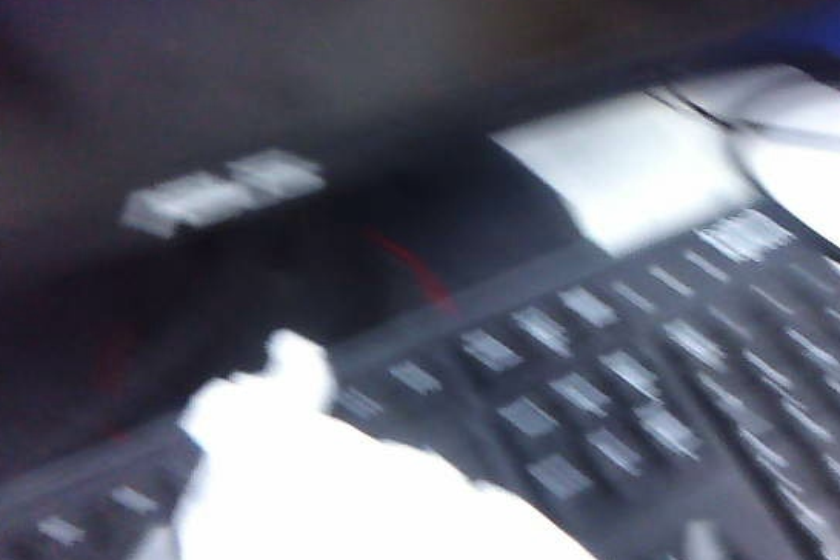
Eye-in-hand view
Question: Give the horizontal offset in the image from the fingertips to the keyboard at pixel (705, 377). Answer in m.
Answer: 0.073 m right

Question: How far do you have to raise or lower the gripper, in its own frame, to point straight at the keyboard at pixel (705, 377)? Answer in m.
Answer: 0.060 m down

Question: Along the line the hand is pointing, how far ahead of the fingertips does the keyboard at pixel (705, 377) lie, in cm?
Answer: about 10.6 cm

